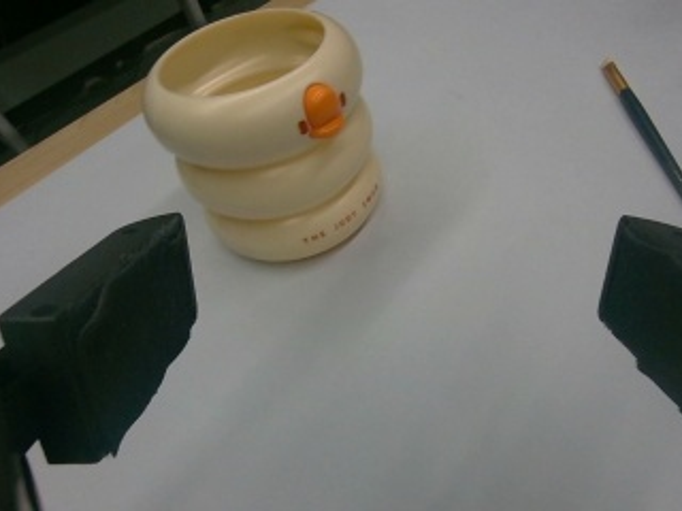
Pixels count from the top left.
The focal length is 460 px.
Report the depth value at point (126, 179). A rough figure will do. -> Maybe 0.34 metres.
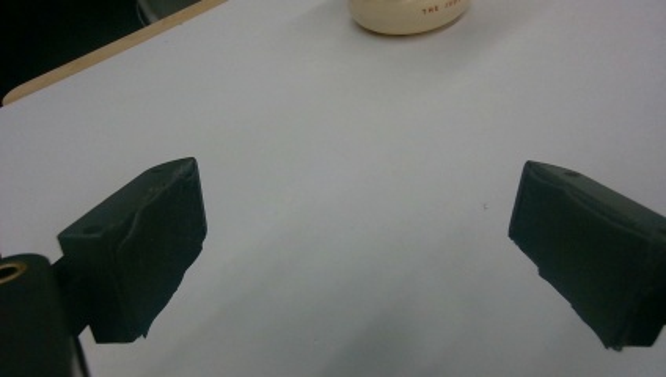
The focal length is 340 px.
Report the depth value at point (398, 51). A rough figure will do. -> Maybe 0.26 metres.
